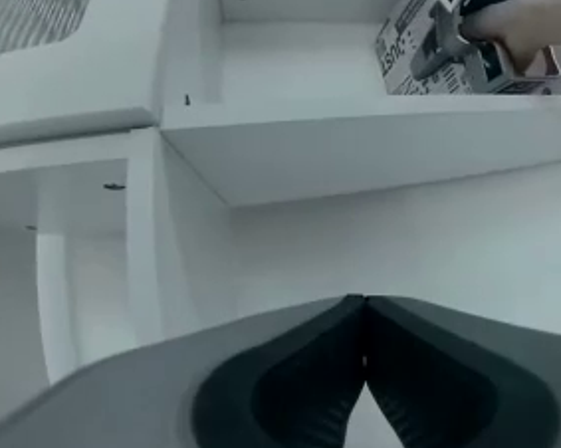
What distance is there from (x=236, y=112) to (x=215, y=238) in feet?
0.513

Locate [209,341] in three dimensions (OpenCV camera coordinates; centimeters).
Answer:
(-2.0, 3.3, 8.7)

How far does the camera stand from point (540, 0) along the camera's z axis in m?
0.134

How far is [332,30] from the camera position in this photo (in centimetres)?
44.2

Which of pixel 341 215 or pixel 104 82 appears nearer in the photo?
pixel 104 82

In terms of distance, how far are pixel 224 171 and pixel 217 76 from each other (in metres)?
0.208

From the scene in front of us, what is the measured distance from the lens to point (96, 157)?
6.22 inches

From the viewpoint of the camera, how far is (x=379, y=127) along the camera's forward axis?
18.7 centimetres

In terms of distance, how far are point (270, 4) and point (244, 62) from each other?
4.16 inches

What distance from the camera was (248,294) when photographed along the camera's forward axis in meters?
0.399

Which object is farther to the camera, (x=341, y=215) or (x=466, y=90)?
(x=341, y=215)

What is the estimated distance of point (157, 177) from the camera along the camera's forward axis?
0.161 meters

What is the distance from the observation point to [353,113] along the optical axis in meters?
0.167

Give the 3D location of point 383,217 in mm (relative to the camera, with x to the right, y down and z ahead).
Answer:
(144, -7, 407)

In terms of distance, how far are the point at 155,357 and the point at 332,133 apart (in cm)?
16.2

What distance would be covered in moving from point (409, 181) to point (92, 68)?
1.219ft

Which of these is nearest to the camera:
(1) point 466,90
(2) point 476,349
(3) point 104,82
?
(2) point 476,349

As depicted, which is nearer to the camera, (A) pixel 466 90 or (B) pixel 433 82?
(A) pixel 466 90

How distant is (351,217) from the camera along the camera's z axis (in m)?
0.408

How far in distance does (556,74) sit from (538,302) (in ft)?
1.255

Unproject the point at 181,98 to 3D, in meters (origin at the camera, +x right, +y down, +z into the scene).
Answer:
(-0.076, -0.088, 0.209)

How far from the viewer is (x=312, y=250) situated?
40.4cm

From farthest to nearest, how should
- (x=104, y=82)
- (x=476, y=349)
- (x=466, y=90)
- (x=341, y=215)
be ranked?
1. (x=341, y=215)
2. (x=466, y=90)
3. (x=104, y=82)
4. (x=476, y=349)
